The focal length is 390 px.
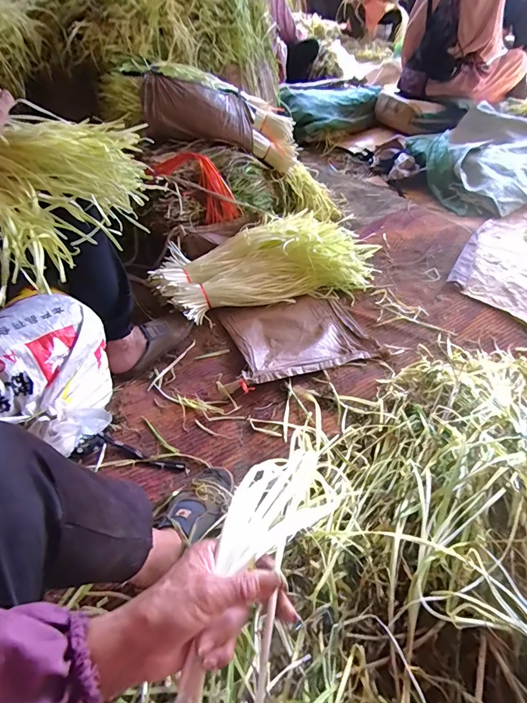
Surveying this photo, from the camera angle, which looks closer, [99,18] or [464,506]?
[464,506]

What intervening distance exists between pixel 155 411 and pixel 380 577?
542mm

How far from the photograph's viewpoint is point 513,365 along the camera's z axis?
2.816ft

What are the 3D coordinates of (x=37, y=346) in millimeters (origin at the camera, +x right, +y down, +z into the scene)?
(-394, -9, 684)

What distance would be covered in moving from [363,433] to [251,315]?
45.8 centimetres

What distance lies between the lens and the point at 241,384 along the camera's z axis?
0.869 meters

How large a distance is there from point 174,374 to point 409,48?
2326mm

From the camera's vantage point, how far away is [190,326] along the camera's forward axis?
1.008m

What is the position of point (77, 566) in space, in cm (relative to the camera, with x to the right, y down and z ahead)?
(-18.6, 21.5, 39.8)

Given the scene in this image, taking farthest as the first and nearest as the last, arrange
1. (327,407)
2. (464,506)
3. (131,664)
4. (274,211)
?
(274,211) → (327,407) → (464,506) → (131,664)

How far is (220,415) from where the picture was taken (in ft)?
2.783

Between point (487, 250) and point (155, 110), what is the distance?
114.0 centimetres

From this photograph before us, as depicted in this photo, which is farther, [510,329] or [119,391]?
[510,329]

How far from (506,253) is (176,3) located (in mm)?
1381

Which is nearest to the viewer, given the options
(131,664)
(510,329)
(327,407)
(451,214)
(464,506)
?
(131,664)

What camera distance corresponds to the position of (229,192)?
119.5 cm

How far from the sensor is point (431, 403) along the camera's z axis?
2.638ft

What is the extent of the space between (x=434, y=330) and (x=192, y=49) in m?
1.340

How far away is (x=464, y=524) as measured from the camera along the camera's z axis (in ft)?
1.796

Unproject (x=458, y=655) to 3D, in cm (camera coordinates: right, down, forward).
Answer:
(24.9, 38.7, 49.8)

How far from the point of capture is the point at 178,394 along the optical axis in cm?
88.9

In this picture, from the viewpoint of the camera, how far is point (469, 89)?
1996 millimetres

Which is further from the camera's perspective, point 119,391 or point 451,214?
point 451,214
